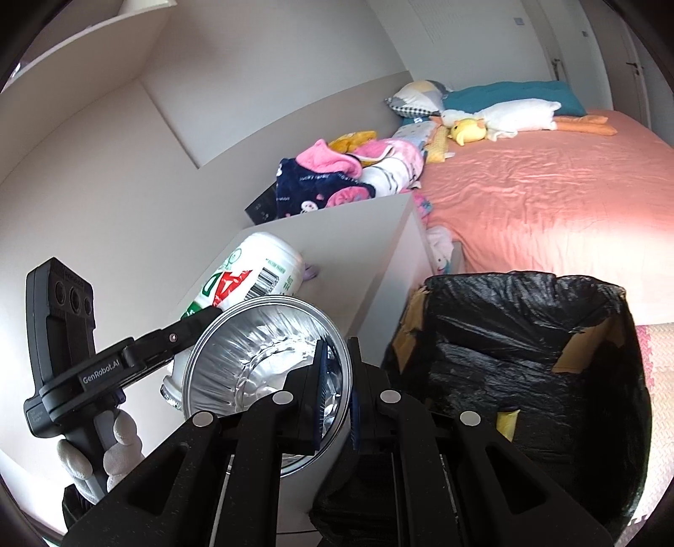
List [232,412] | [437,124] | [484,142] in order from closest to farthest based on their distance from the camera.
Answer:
[232,412], [484,142], [437,124]

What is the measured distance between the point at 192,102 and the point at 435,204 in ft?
2.76

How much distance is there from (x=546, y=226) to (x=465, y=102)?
1.25 meters

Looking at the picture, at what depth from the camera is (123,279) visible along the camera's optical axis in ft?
1.43

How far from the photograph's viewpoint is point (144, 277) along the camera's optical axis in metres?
0.48

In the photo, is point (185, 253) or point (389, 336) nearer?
point (389, 336)

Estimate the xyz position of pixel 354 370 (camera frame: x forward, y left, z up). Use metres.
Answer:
(0.092, -0.006, -0.032)

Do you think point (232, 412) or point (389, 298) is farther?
point (389, 298)

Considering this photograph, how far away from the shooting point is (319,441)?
0.07m

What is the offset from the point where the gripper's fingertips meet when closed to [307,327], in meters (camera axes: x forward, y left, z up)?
(-0.012, 0.015, 0.017)

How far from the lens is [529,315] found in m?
0.29

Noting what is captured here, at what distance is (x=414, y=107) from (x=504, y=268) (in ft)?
4.40

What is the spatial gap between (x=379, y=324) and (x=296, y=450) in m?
0.24

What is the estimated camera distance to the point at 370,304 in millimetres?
284

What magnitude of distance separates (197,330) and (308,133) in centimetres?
96.7

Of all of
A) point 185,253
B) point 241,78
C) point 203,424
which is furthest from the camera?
point 241,78

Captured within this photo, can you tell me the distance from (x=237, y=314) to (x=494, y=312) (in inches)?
13.72

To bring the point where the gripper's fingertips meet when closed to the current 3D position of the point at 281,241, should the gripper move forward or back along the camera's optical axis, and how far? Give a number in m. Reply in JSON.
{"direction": "forward", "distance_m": 0.056}

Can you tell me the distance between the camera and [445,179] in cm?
92.5

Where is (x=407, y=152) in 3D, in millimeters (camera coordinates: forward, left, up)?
(879, -270, 504)

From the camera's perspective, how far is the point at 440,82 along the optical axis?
1.90m

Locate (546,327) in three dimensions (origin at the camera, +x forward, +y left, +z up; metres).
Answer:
(0.278, -0.301, -0.062)

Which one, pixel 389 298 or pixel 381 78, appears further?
pixel 381 78

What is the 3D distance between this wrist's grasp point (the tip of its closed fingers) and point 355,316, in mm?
133

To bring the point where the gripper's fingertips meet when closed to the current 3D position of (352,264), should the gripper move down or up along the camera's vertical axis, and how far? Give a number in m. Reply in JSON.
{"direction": "up", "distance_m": 0.062}

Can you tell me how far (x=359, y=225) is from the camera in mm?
387

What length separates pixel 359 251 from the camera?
338 millimetres
